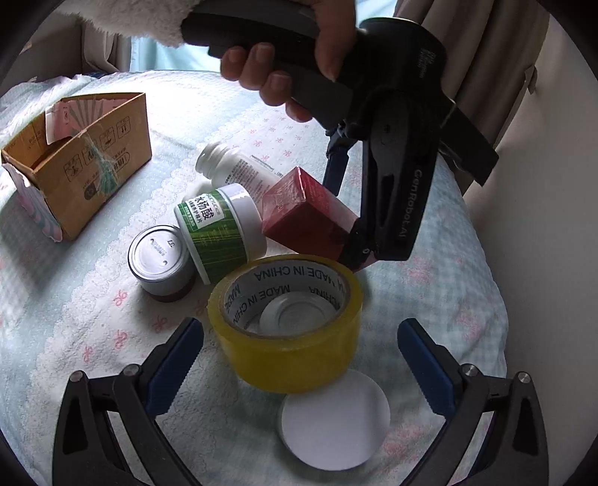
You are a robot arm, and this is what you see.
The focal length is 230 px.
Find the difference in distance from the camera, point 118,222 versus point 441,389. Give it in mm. Roughly 127 mm
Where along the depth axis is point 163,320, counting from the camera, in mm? Roughly 154 mm
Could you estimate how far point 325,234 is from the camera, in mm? Roughly 156 mm
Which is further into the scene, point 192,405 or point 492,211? Point 492,211
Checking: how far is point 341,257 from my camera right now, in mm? Roughly 167 mm
